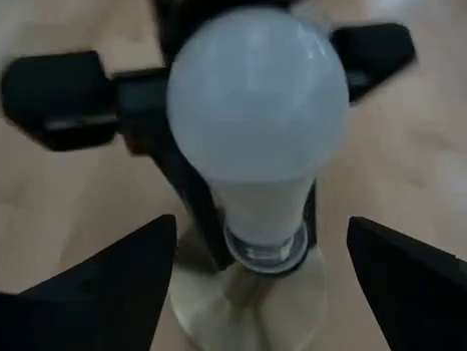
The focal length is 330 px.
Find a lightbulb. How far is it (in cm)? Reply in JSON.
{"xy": [259, 94], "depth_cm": 8.3}
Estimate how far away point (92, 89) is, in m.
0.125
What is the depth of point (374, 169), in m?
0.261
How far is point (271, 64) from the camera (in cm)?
8.2
